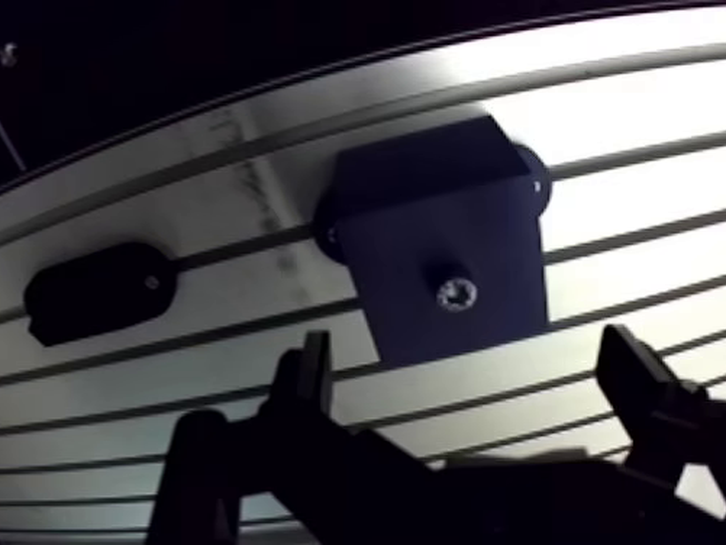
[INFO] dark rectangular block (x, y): <410, 203>
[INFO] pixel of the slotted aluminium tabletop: <686, 129>
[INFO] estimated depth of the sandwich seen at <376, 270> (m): No sandwich visible.
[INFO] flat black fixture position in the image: <99, 290>
